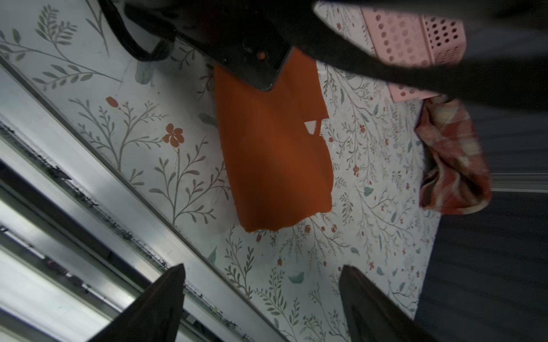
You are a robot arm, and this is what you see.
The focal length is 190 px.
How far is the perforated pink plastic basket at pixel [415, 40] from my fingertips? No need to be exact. ~0.45 m
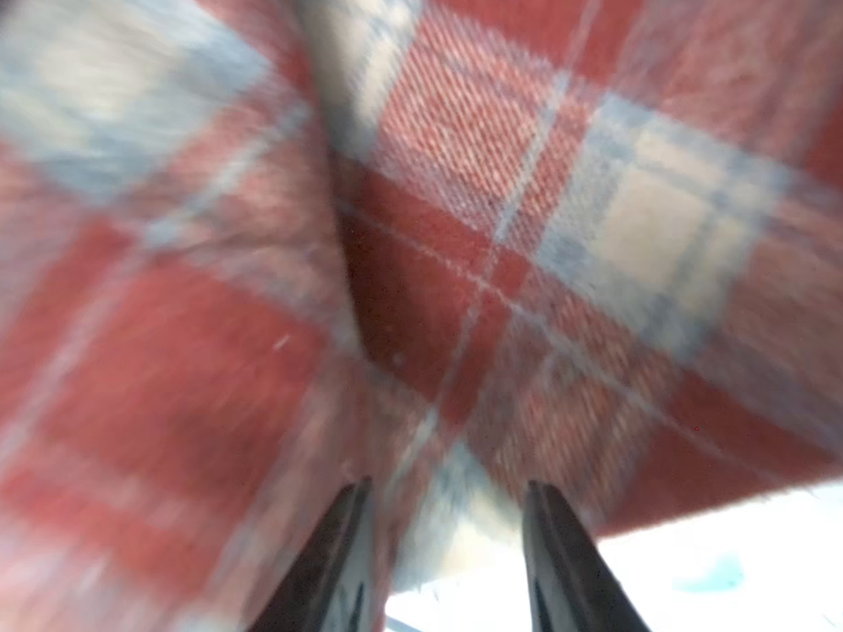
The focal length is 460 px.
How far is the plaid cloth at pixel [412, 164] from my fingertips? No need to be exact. ~0.08 m
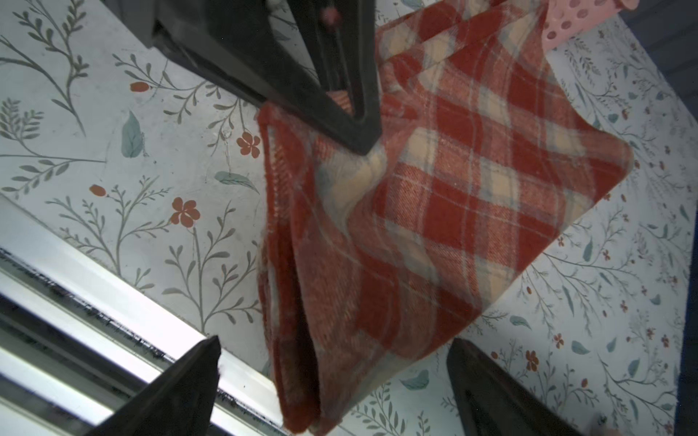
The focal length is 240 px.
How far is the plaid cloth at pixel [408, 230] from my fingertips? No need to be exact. ~0.14 m
